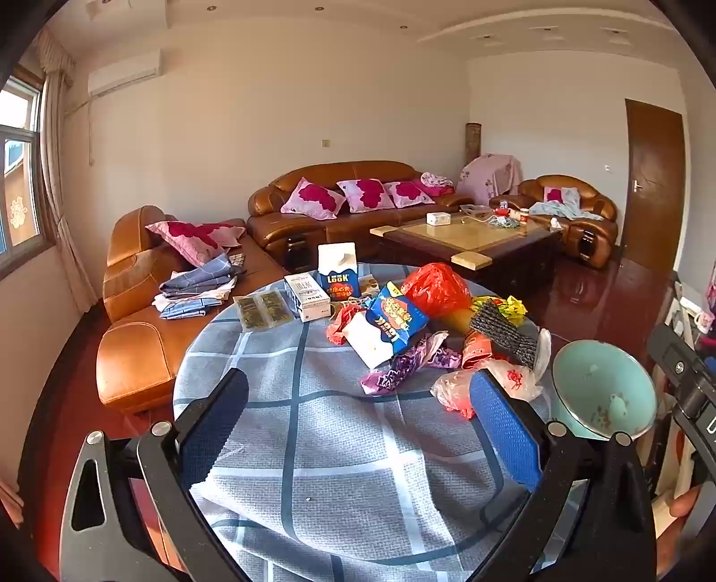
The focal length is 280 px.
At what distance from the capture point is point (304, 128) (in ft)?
8.384

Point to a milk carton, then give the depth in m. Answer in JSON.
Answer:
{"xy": [338, 271], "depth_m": 0.515}

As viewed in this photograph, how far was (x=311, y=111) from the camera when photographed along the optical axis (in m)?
2.518

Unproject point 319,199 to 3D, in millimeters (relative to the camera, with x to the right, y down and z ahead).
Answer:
(-342, -824, 2306)

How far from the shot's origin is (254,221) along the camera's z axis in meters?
2.288

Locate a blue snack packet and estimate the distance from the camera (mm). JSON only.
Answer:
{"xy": [394, 320], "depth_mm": 350}

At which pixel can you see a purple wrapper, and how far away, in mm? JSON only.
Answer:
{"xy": [398, 372], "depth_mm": 329}

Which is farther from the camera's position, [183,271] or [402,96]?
[402,96]

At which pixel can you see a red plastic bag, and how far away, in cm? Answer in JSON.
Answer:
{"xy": [432, 287], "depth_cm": 41.5}

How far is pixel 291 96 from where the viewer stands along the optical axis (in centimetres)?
233.3

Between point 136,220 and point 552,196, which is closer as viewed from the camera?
point 136,220

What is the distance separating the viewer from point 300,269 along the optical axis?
2.032 meters

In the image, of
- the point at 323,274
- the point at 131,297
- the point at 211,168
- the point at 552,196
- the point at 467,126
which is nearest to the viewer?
the point at 323,274

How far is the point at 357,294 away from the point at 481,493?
0.413 m

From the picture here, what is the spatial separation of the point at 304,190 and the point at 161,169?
1466 millimetres

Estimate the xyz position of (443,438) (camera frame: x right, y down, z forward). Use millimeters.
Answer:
(89, 152, 253)

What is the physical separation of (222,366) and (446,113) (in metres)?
4.451

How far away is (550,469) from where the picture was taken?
0.047 metres

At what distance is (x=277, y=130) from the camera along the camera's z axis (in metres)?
2.417

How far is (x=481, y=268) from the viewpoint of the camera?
1.142 metres

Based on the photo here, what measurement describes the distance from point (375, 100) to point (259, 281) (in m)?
2.944
